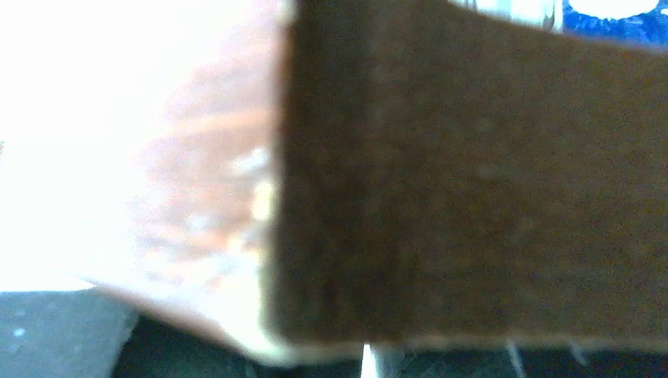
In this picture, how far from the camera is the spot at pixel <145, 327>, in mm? 33 mm
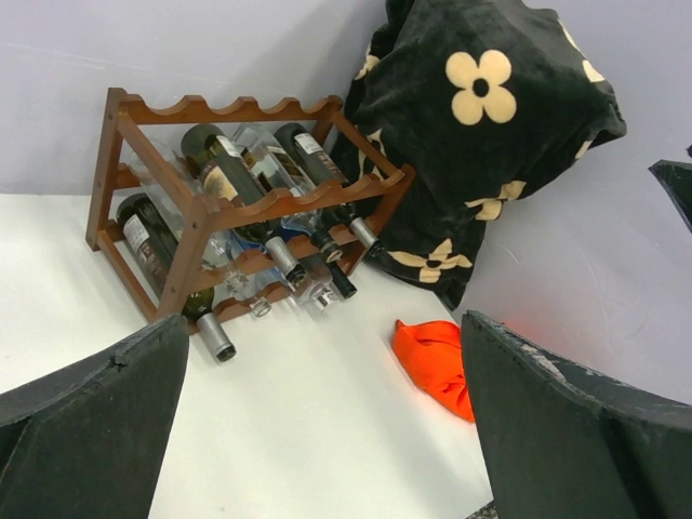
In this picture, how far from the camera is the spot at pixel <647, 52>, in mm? 775 mm
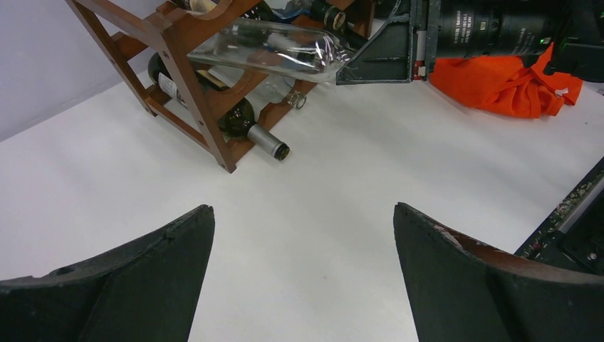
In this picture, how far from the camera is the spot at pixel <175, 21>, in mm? 293 mm
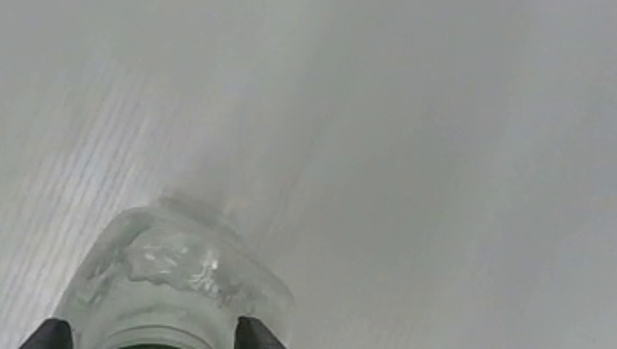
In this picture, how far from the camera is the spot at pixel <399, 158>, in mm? 377 mm
